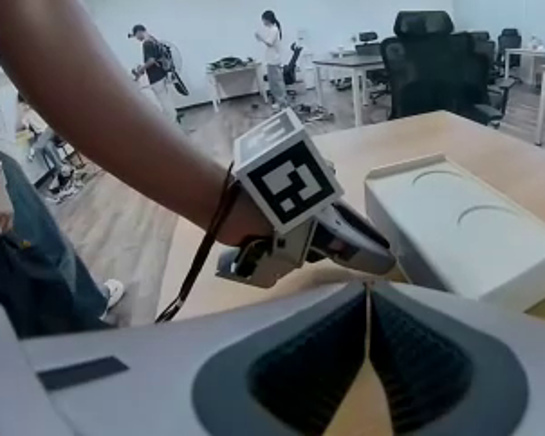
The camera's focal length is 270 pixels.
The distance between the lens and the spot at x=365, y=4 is 163.2 in.
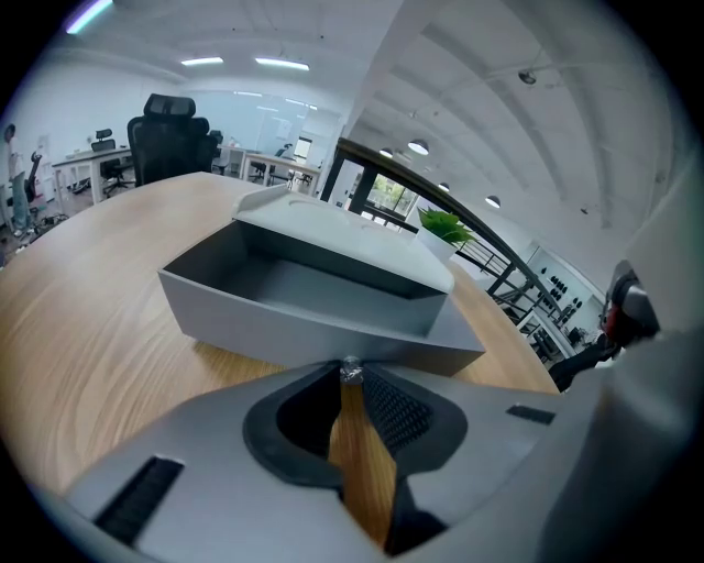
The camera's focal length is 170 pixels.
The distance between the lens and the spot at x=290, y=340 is 4.0 in.
